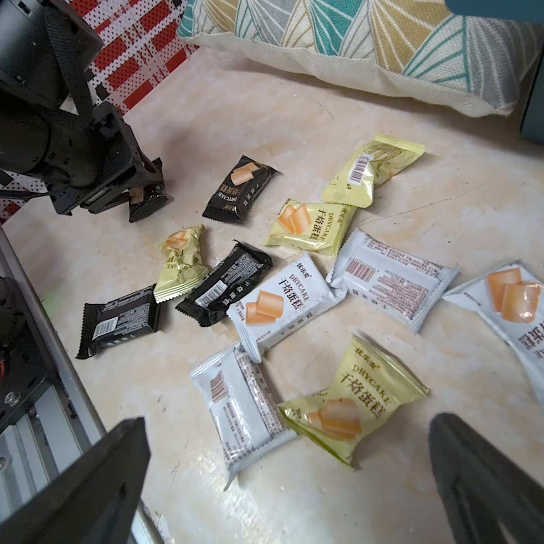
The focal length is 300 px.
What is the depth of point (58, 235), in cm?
42.3
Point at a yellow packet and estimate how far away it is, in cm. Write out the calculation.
Position in the image: (350, 409)
Edge pixels: (311, 439), (396, 359)
Span in the image = √((396 - 311)² + (439 - 359)²) = 117 px
True span ≈ 7.0 cm
Depth = focal length · true span / span in the image = 300 · 7.0 / 117 = 17.9 cm
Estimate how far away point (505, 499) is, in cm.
6.5
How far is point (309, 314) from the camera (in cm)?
23.2
